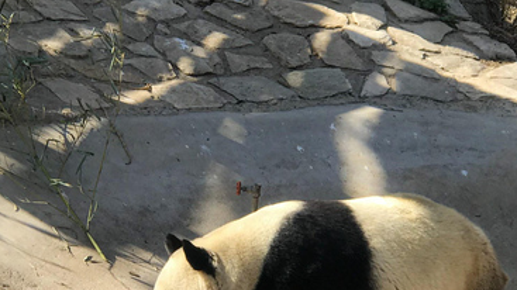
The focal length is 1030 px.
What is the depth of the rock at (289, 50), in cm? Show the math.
Endpoints: (264, 45), (309, 45)
Real span ~ 36.0 cm
Span in pixels = 309 - 264 = 45 px
Depth = focal length * real span / span in pixels = 1030 * 36.0 / 45 = 824.0 cm
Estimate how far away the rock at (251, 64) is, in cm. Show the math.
Endpoints: (225, 60), (272, 67)
Real span ~ 36.3 cm
Span in pixels = sqrt((272 - 225)**2 + (67 - 60)**2) = 48 px
Depth = focal length * real span / span in pixels = 1030 * 36.3 / 48 = 778.9 cm
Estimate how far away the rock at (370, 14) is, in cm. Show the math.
Endpoints: (349, 16), (386, 16)
Real span ~ 31.6 cm
Span in pixels = 386 - 349 = 37 px
Depth = focal length * real span / span in pixels = 1030 * 31.6 / 37 = 879.7 cm
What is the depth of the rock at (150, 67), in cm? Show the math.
Endpoints: (126, 59), (175, 76)
Real span ~ 38.8 cm
Span in pixels = sqrt((175 - 126)**2 + (76 - 59)**2) = 52 px
Depth = focal length * real span / span in pixels = 1030 * 38.8 / 52 = 768.5 cm
